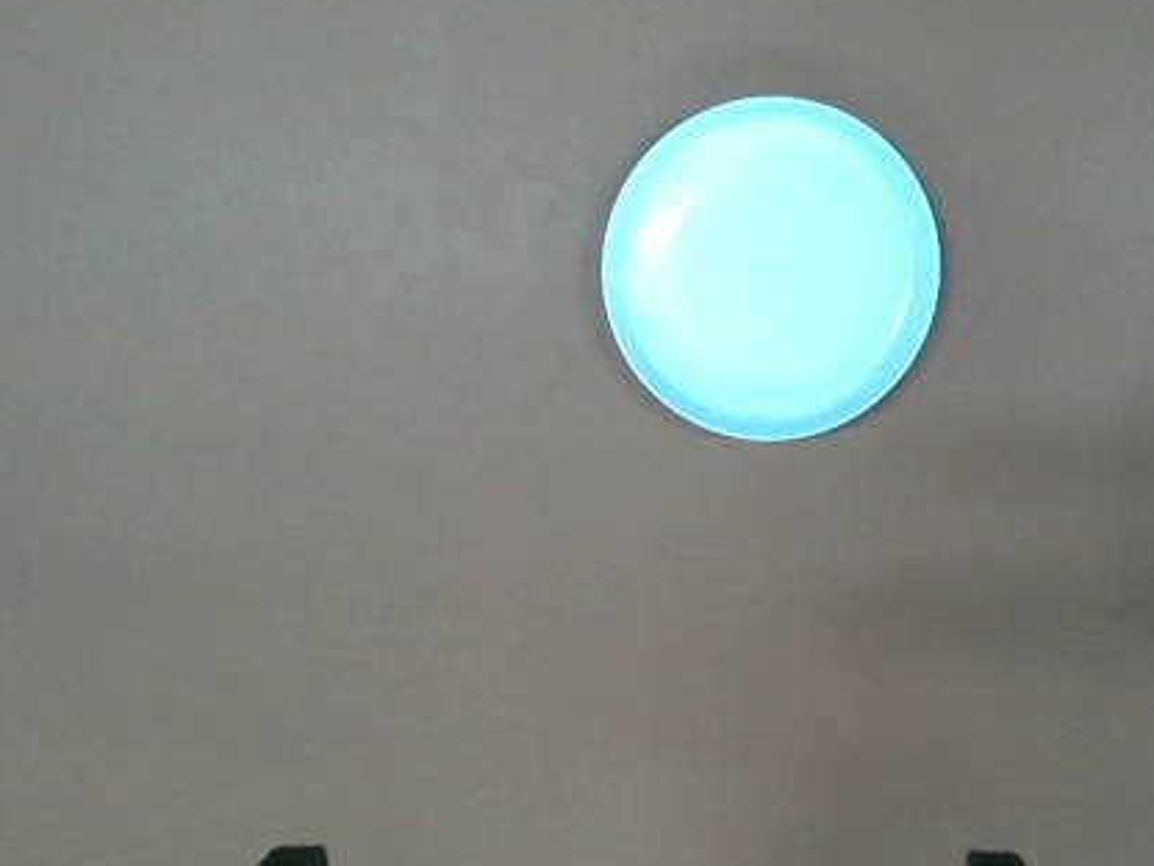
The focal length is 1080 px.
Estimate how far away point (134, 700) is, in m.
0.672
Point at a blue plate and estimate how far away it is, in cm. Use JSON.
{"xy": [769, 270], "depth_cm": 60.1}
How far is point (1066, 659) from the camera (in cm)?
64.0
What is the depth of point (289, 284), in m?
0.620
